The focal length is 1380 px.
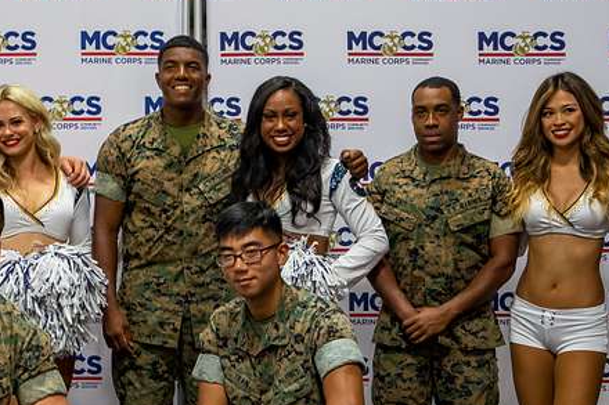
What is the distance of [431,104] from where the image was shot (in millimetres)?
4487

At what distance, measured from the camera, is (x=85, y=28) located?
196 inches

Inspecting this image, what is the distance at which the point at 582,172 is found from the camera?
4430 millimetres

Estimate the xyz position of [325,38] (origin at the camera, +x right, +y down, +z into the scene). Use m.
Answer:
(0.07, -0.59, 5.05)

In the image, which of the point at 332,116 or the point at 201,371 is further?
the point at 332,116

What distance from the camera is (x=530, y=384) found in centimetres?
439

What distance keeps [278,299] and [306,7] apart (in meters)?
1.77

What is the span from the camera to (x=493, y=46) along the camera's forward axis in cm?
512

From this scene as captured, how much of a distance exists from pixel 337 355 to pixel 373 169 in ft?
5.57

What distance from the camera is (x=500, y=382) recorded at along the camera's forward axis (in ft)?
16.9

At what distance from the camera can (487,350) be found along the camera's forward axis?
4.49m

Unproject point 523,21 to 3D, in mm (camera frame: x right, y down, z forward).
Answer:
(785, -650, 5133)

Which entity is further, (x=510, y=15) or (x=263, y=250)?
(x=510, y=15)

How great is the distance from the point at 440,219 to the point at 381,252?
221mm

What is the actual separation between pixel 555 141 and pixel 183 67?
1.20 metres

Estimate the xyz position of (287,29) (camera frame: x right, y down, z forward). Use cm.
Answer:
(-6, -62, 502)

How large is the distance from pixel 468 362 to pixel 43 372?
5.18 ft

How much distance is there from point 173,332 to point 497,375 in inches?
42.0

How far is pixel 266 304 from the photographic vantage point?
11.5 feet

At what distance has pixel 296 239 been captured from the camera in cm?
443

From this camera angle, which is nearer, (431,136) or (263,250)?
(263,250)
